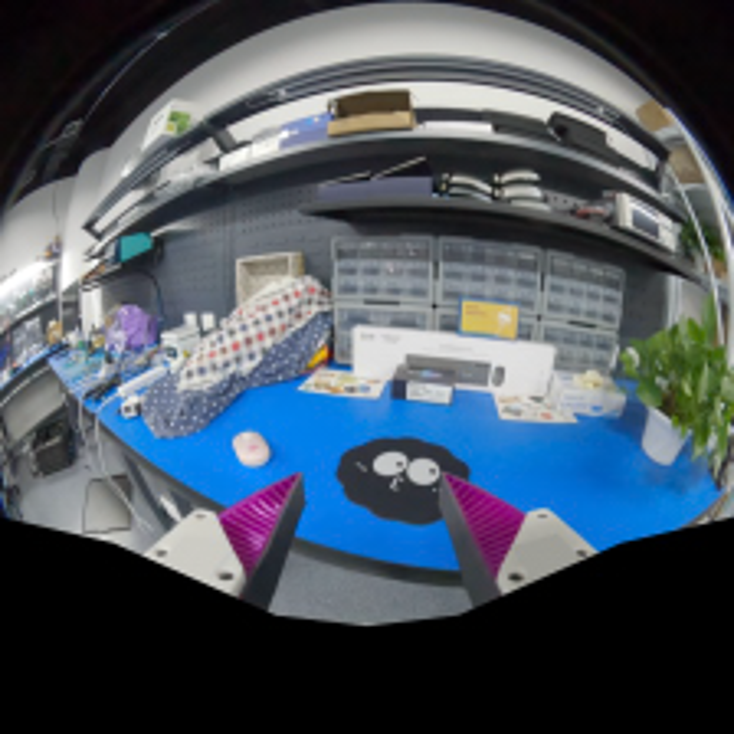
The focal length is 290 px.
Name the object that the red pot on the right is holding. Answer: The pot is white; it holds a leafy plant.
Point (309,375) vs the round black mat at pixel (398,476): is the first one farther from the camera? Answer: Yes
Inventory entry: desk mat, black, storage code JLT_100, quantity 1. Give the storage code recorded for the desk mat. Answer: The storage code for the desk mat is JLT_100.
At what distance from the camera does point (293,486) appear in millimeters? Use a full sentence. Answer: The estimated depth of point (293,486) from the camera is 136 mm.
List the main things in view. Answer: A computer mouse, a black mat with cartoon eyes, a patterned fabric bundle, a white keyboard box, clear drawer units, a potted plant, shelves and two gripper fingers are in view.
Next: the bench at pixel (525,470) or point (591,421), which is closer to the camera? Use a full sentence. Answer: From the camera's viewpoint, the closer of the bench at pixel (525,470) and point (591,421) is the bench at pixel (525,470).
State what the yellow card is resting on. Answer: The long white box
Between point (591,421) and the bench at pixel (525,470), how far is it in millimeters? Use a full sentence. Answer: In the real scene, the bench at pixel (525,470) and point (591,421) are separated by 308 mm, point to point.
